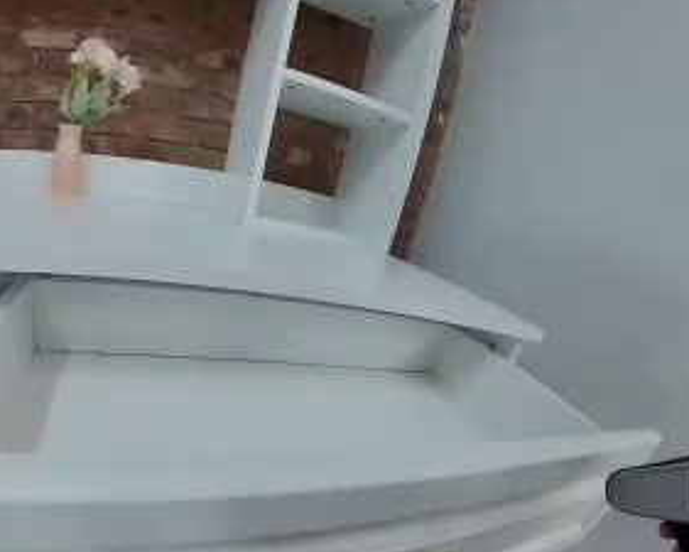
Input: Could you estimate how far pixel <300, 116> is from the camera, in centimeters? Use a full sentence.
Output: Pixel <300, 116> has a depth from the camera of 93.4 centimeters.
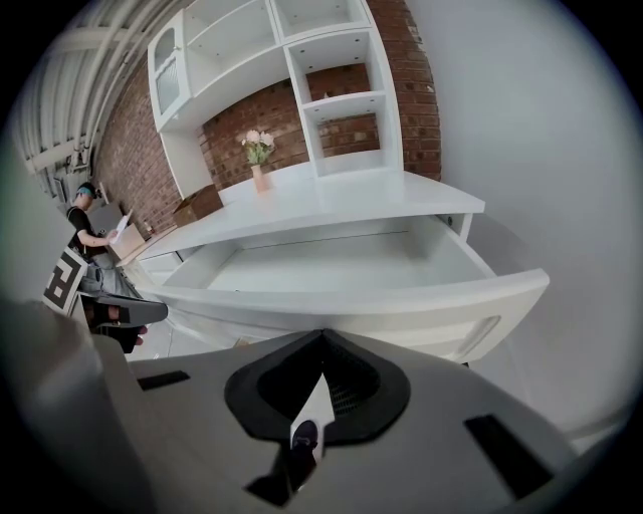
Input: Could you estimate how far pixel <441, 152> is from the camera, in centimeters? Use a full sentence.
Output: Pixel <441, 152> has a depth from the camera of 56.0 centimeters.
